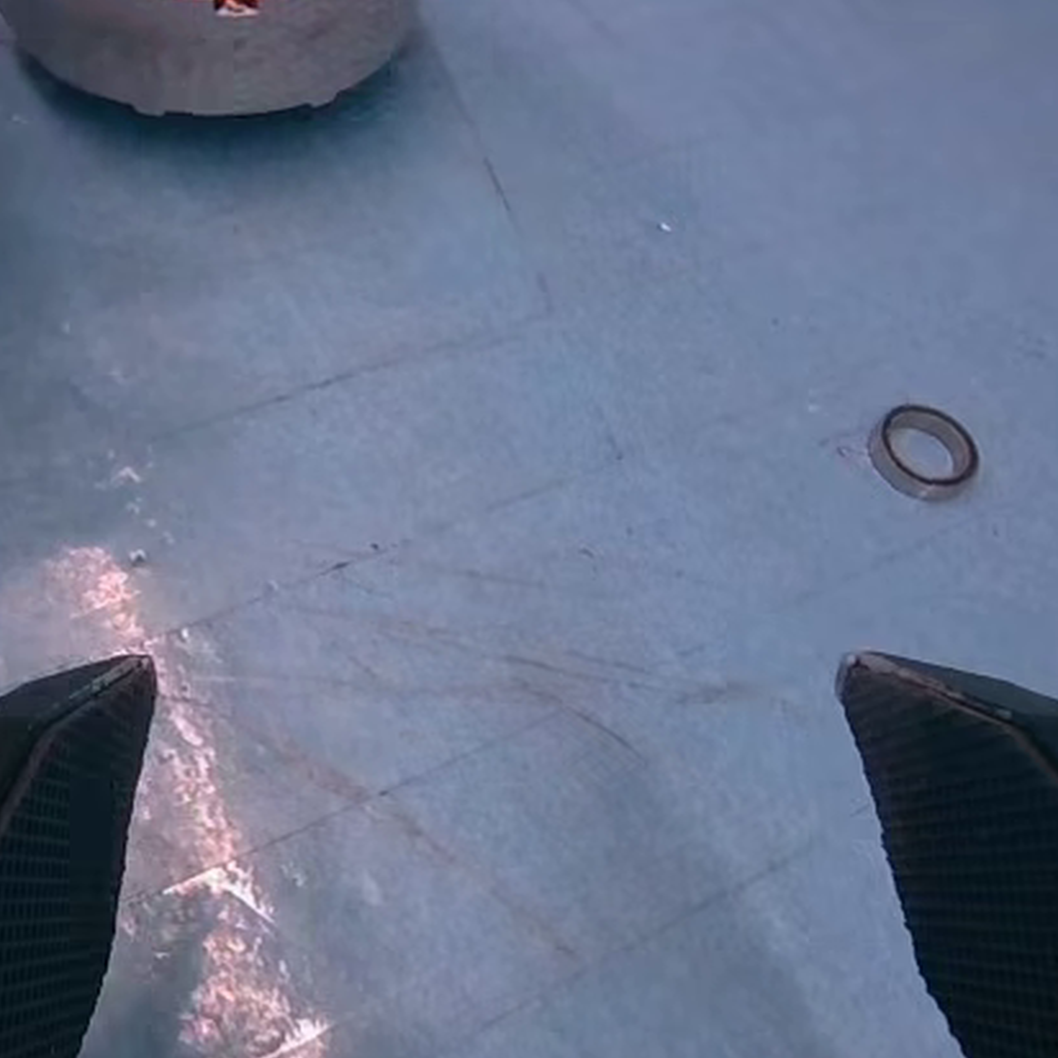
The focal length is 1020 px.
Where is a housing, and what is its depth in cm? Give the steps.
Pixel: (206, 34)
Edge pixels: (16, 35), (407, 35)
Size in pixels = 407 - 16 = 391 px
Physical size: about 8.4 cm
Depth = focal length * physical size / size in pixels = 1020 * 8.4 / 391 = 21.9 cm
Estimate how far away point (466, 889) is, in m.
0.144
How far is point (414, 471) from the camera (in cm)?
18.2
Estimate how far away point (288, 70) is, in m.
0.209
